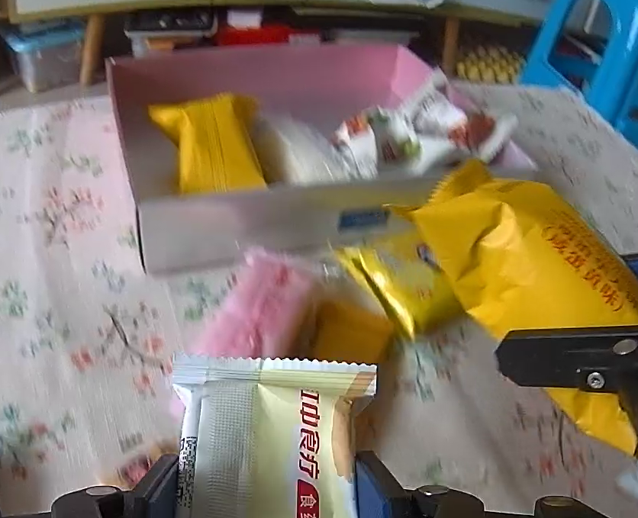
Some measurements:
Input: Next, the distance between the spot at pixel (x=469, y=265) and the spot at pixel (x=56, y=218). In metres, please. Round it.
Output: 0.26 m
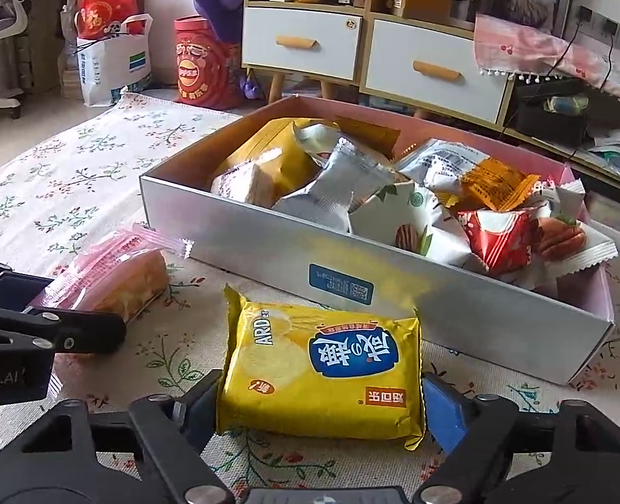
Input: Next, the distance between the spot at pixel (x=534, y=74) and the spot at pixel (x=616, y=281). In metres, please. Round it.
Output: 0.77 m
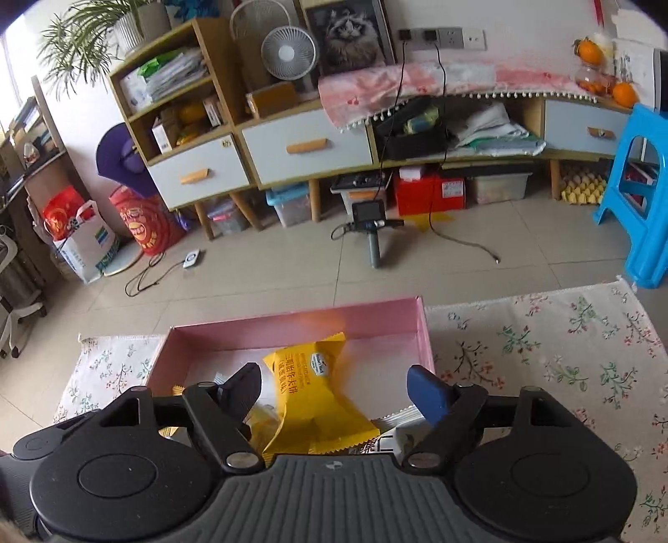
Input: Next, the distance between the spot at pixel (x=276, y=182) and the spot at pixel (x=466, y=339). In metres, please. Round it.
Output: 0.84 m
